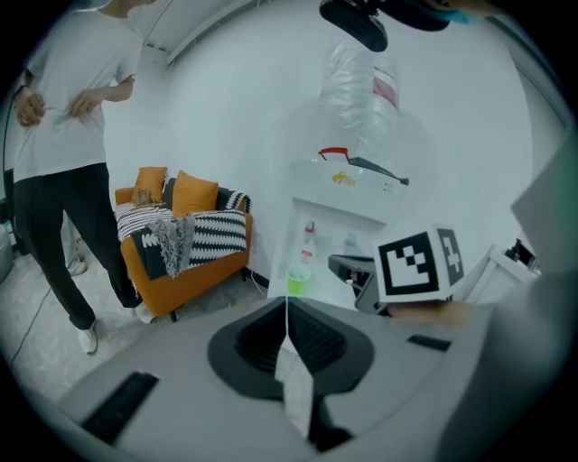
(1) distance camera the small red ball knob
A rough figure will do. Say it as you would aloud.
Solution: not in view
